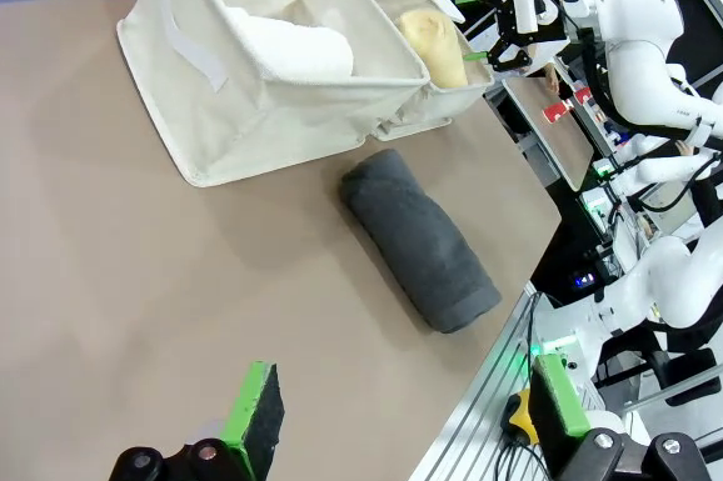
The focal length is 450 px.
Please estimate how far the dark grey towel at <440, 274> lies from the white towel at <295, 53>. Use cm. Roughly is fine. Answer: Approximately 28 cm.
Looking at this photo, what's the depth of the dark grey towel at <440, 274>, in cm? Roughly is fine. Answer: Roughly 47 cm.
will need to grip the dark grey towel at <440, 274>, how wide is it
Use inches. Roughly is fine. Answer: That'd be about 3 in.
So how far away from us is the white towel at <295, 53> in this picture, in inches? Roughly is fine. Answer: Depth: 17 in.
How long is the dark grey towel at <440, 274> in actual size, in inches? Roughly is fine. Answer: 8 in end to end.
